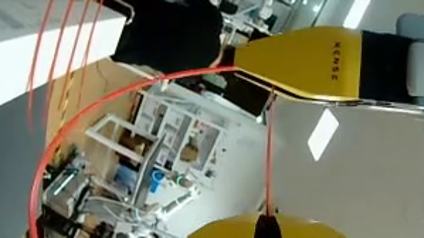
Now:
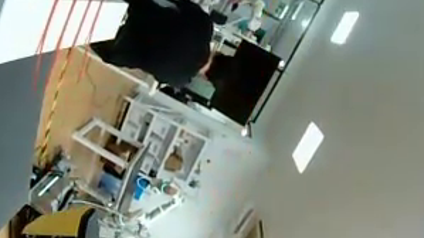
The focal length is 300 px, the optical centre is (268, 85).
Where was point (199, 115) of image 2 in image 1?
[213, 104]
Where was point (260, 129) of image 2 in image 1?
[274, 117]
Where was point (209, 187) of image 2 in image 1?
[225, 176]
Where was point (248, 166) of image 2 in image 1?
[264, 153]
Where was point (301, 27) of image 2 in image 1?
[313, 12]
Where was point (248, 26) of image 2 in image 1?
[259, 14]
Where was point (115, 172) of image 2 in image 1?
[131, 165]
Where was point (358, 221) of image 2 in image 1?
[374, 210]
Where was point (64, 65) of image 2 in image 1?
hidden
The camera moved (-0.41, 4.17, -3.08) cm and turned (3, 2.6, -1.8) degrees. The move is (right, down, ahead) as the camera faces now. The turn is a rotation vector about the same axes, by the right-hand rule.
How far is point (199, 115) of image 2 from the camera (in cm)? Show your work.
Same point in image 1: (213, 104)
Lens distortion: small
Corrected for the turn = (213, 104) rotated by (-3, -2.6, 1.8) degrees = (198, 118)
Parallax in y = 118 - 115 = 3 px, too small to triangulate
Estimated depth ≈ 509.0 cm
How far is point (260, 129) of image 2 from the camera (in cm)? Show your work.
Same point in image 1: (274, 117)
Lens distortion: small
Corrected for the turn = (274, 117) rotated by (-3, -2.6, 1.8) degrees = (259, 133)
Parallax in y = 133 - 129 = 4 px, too small to triangulate
Estimated depth ≈ 617.5 cm
